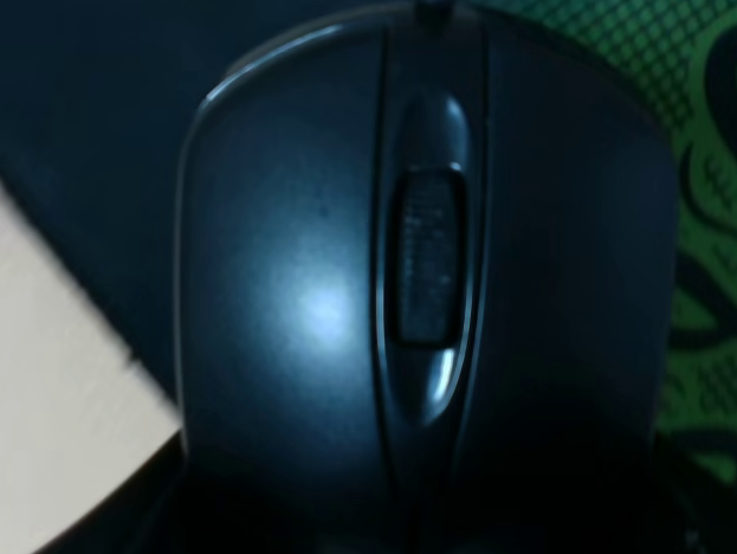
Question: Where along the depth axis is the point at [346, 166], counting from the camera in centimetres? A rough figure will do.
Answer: I'd say 8 centimetres.

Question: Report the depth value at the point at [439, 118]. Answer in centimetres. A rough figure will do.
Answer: That's 8 centimetres.

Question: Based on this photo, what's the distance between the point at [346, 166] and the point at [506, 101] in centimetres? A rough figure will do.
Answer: They're about 2 centimetres apart.

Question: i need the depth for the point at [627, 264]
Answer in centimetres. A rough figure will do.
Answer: Looks like 9 centimetres.

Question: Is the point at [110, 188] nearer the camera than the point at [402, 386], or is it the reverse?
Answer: It's the point at [402, 386].

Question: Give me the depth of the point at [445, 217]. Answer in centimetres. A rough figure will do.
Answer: It's roughly 8 centimetres from the lens.

